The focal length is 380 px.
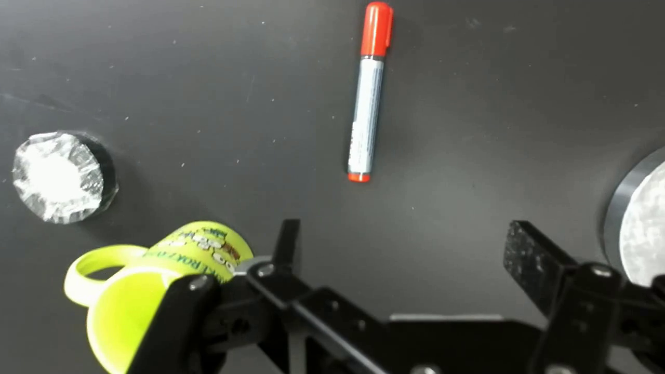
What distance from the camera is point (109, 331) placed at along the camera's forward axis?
0.250m

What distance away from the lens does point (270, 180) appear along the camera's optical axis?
1.033 ft

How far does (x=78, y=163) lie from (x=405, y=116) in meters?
0.256

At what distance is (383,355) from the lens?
74 mm

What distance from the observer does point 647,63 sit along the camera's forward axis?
28.9 centimetres

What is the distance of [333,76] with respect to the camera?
11.66 inches

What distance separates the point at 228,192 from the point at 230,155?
0.032 meters

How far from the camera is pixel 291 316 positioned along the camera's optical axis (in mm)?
93

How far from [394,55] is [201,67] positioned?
15.0 centimetres

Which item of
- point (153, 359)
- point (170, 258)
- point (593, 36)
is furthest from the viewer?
point (593, 36)

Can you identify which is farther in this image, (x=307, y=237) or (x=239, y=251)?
(x=307, y=237)

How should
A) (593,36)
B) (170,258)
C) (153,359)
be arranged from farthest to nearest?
(593,36)
(170,258)
(153,359)

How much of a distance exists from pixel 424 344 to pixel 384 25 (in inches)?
9.64

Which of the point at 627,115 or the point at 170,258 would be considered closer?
the point at 170,258

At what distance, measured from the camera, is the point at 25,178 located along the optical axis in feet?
0.977

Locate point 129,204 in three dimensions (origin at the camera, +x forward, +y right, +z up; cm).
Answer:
(32.2, -17.3, -1.3)

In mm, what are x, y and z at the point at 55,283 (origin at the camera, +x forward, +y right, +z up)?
(340, -248, -85)

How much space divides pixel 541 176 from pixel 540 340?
0.876 feet

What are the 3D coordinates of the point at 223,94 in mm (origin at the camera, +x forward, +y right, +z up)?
(301, -88, 74)

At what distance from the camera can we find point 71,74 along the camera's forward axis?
11.79 inches

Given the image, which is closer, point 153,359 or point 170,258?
point 153,359

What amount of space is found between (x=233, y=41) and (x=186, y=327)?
0.830 feet

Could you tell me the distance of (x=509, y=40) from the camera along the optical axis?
28.8cm
